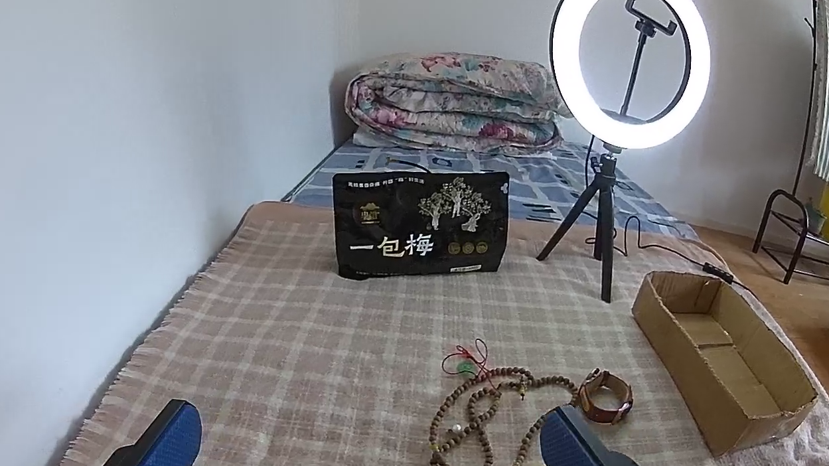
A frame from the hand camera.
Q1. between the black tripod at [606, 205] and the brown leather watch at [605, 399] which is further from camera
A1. the black tripod

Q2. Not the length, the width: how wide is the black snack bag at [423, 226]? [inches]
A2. 5.5 in

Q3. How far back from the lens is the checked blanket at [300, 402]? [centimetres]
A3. 36.5 cm

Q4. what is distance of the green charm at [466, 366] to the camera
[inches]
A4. 15.9 in

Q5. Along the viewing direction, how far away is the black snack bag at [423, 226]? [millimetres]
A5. 530 mm

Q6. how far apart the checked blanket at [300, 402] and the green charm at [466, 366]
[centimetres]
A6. 17.0 cm

